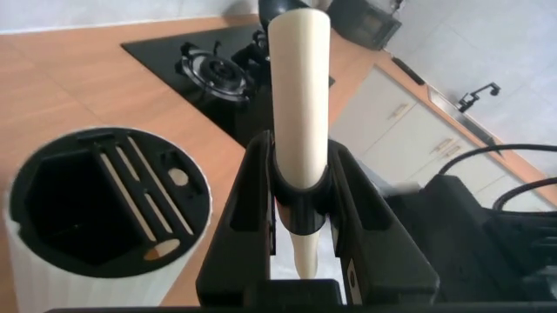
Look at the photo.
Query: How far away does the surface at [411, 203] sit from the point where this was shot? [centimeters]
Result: Close to 18.0 centimeters.
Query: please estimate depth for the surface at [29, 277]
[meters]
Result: Estimated at 0.180 meters.
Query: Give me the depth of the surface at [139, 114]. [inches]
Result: That's 21.0 inches.
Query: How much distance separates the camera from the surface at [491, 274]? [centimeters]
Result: Estimated at 14.2 centimeters.
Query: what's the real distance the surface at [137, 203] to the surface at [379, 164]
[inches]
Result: Somewhere around 83.7 inches.
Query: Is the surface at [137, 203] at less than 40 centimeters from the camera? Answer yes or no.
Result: yes
